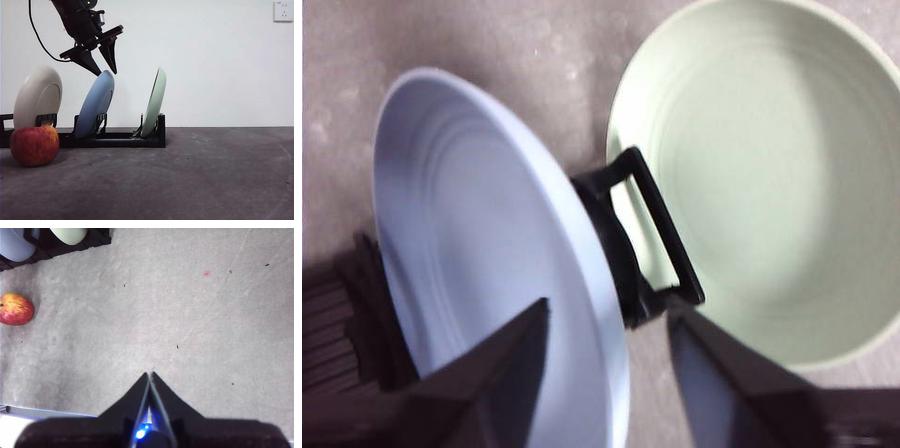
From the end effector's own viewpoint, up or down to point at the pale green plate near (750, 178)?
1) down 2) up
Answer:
2
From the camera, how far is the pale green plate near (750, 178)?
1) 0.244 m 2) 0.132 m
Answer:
1
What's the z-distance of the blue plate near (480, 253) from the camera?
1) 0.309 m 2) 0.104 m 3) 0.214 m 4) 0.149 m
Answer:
3
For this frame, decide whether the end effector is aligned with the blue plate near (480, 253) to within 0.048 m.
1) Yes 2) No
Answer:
2
